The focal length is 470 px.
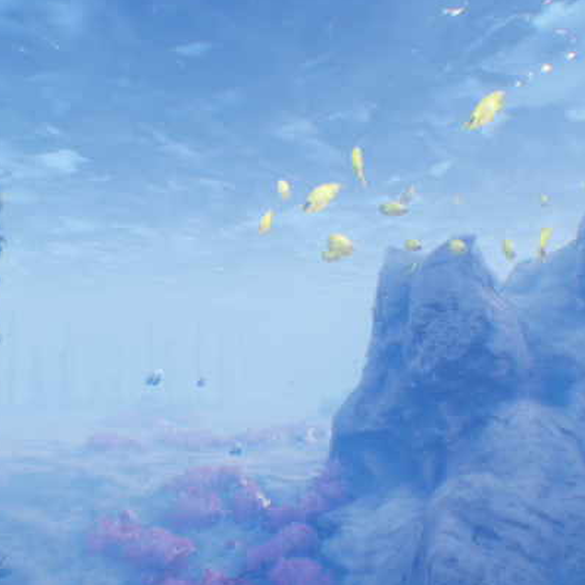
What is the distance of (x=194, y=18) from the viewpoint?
12.7 meters

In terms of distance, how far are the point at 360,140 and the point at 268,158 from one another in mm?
4026

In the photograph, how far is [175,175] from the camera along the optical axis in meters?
22.5

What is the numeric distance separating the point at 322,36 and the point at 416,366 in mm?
9567

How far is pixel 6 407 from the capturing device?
1482 inches

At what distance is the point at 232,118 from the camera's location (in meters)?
17.7

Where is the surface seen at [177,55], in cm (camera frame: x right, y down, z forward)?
(-354, -709, 1405)

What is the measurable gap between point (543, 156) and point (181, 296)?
144 feet

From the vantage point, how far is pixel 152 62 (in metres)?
14.3

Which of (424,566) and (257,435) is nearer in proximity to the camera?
(424,566)

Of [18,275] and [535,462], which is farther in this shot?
[18,275]

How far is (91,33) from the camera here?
12838 millimetres

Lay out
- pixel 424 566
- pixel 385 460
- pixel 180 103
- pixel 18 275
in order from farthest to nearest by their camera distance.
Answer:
pixel 18 275
pixel 180 103
pixel 385 460
pixel 424 566

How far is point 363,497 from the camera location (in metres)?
11.6

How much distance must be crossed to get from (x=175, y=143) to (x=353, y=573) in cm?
1658

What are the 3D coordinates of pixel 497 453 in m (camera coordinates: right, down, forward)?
(3.68, 2.98, 9.07)

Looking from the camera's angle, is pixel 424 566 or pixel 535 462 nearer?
pixel 424 566

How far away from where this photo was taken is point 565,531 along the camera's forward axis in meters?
7.92

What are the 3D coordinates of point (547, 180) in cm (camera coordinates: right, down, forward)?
(1244, -552, 2548)

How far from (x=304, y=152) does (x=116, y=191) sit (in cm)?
1029

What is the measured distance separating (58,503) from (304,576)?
7.88 meters

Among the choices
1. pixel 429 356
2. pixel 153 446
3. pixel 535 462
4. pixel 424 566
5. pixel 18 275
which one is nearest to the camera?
pixel 424 566

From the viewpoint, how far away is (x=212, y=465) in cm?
1633
